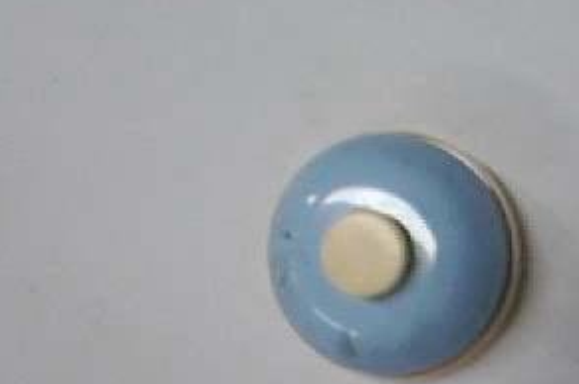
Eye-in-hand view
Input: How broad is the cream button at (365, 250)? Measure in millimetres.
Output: about 20 mm
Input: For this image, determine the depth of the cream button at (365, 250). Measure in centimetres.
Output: about 21.7 cm
